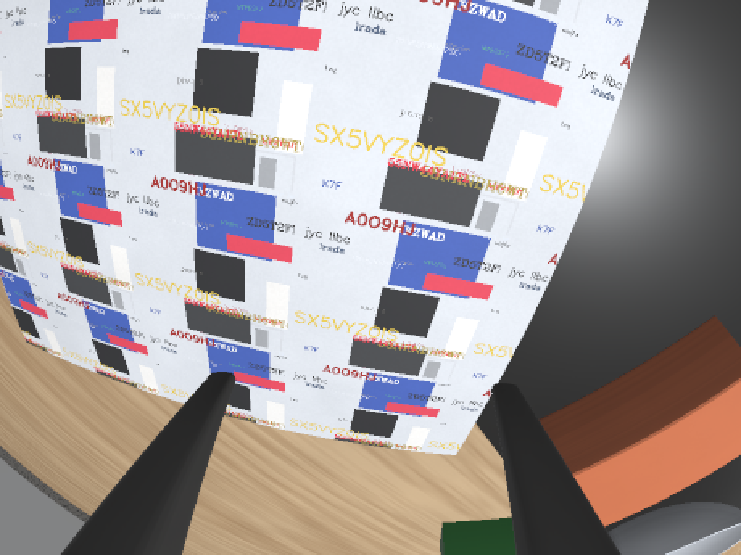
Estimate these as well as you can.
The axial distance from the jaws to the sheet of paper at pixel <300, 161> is 14 millimetres.
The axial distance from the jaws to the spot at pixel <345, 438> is 15 millimetres.
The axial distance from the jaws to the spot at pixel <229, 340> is 15 millimetres.
